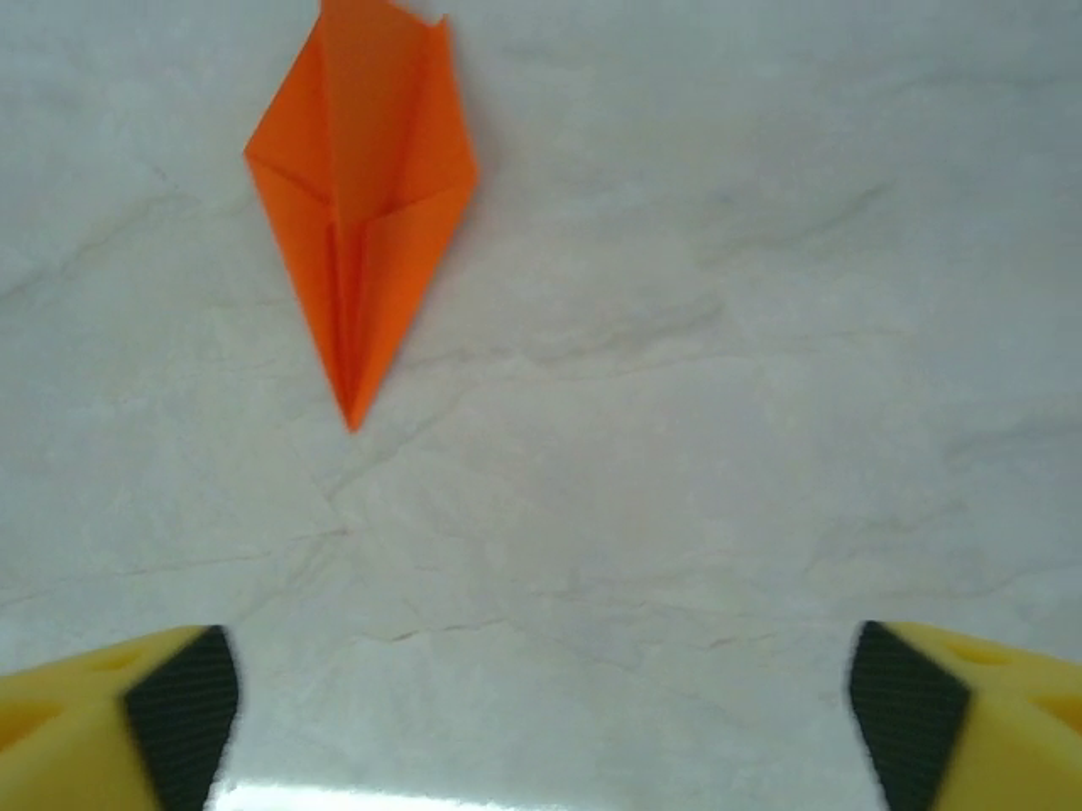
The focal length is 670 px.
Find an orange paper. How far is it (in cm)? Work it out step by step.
Location: (359, 152)
Edge pixels: (246, 153), (446, 247)
Size in pixels = sqrt((446 - 246)^2 + (247 - 153)^2) = 221 px
Physical size: about 10.1 cm
Distance from the camera = focal length * physical size / size in pixels = 670 * 10.1 / 221 = 30.6 cm
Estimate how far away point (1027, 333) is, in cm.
29.7
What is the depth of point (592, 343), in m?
0.306
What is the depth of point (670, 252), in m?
0.309
